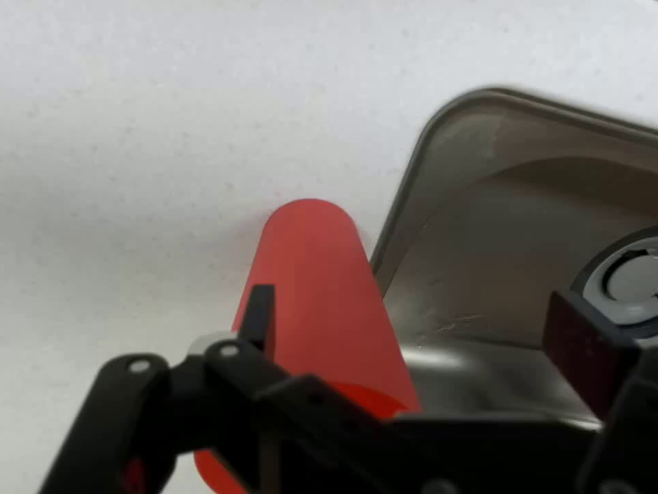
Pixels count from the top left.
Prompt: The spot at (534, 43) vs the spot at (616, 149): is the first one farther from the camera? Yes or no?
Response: No

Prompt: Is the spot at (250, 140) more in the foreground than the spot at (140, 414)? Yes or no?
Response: No

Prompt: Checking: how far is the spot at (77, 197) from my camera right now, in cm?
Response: 28.9 cm

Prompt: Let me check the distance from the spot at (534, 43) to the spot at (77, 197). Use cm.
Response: 26.1 cm

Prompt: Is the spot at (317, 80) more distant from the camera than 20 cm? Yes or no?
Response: Yes

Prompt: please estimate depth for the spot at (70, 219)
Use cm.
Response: 29.6 cm

